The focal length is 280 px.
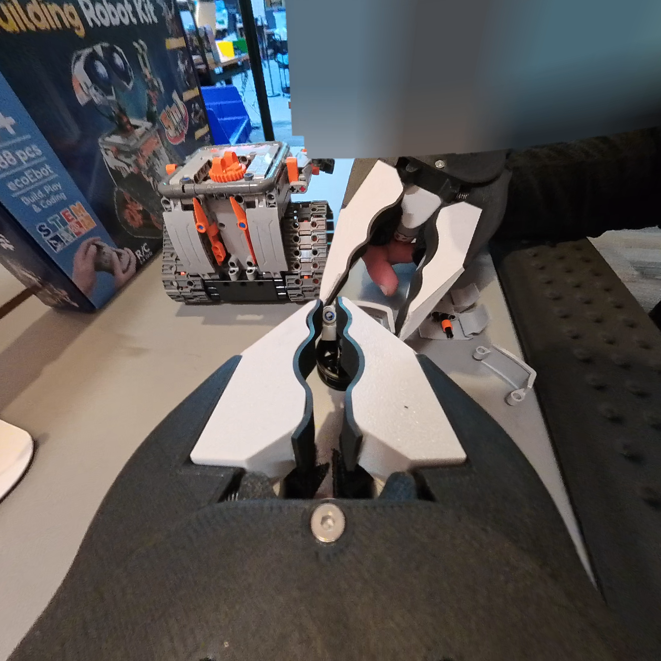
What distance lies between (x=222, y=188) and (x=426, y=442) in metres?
0.205

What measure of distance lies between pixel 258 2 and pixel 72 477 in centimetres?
620.2

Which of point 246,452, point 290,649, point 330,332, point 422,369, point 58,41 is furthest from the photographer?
point 58,41

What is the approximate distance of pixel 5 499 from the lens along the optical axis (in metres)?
0.174

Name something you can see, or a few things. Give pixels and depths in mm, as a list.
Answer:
- printed kit box (67, 171): 240 mm

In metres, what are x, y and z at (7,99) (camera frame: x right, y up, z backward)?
(-0.229, 0.164, -0.197)

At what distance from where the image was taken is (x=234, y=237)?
23.5 centimetres

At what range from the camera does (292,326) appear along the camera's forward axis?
0.110 metres

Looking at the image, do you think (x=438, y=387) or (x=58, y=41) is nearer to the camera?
(x=438, y=387)

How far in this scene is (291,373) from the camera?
0.087m

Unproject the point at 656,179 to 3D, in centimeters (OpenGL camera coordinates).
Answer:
(30.7, 14.3, -26.2)

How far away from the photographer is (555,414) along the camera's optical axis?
7.09 inches

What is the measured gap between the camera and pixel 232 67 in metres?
2.695

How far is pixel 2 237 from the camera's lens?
0.218 metres

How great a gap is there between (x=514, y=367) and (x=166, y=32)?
505 millimetres

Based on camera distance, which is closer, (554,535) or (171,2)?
(554,535)

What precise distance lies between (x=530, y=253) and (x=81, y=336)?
1.466ft

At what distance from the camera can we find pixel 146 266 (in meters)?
0.336
